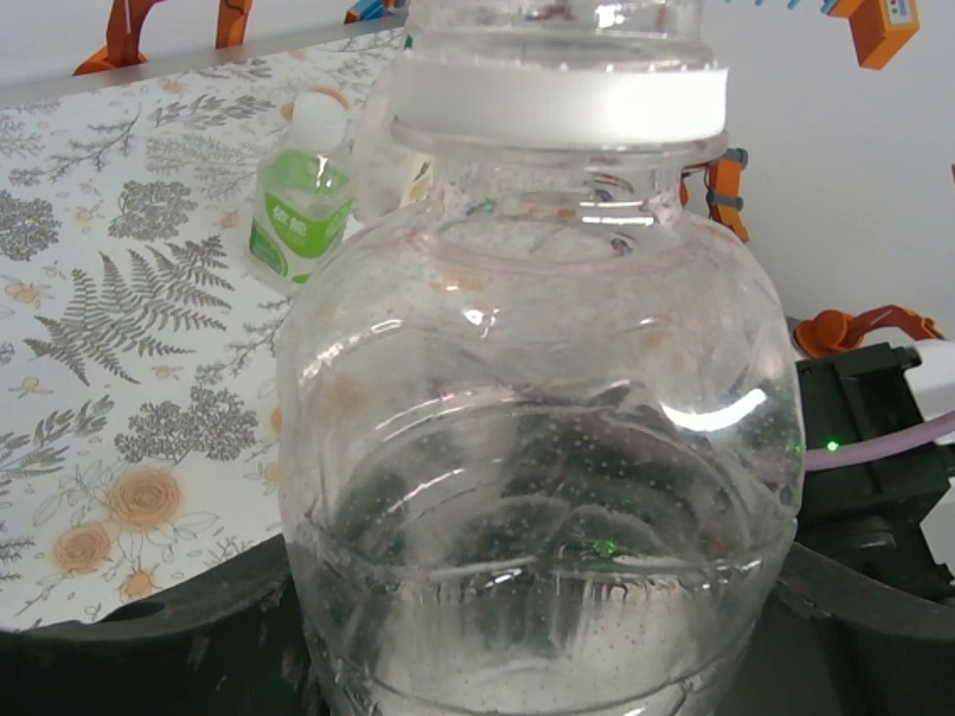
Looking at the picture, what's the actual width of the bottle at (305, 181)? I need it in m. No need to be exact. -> Around 0.06 m, I'd say.
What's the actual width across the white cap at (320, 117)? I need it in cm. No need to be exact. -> 3 cm wide.
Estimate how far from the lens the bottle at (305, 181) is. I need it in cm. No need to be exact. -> About 44 cm.
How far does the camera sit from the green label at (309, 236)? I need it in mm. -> The green label at (309, 236) sits about 462 mm away.
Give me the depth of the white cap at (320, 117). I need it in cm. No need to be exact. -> Close to 41 cm.
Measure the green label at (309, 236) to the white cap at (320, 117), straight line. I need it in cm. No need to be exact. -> ~8 cm
